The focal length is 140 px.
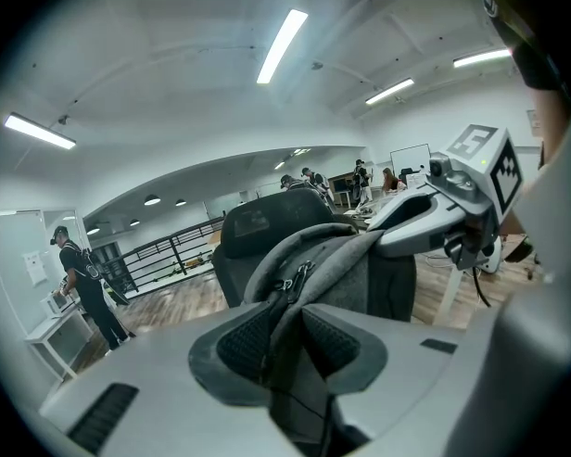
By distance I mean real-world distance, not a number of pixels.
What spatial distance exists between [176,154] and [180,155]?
8.1 cm

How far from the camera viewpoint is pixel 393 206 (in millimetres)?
145

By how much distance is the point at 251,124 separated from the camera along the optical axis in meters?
2.64

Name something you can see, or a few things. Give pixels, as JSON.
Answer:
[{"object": "bag", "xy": [331, 263]}, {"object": "person", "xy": [82, 281]}]

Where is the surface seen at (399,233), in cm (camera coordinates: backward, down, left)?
(-11.4, 0.4, -11.0)

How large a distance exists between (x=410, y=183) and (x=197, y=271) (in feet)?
12.59

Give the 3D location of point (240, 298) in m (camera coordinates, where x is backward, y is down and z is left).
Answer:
(-0.445, 0.248, 0.158)

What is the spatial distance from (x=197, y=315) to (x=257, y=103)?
163.60 inches

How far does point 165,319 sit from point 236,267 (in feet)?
6.76

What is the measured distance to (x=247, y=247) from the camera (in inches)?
16.73

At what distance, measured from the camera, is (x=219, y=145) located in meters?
2.47

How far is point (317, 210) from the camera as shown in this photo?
0.39 meters

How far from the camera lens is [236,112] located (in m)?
2.44

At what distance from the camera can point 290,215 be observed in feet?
1.37

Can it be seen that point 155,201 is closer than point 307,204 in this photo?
No

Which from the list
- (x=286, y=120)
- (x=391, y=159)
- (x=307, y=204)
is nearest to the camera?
(x=307, y=204)

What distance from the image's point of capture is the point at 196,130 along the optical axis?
2208mm

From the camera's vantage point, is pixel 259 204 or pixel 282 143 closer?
pixel 259 204
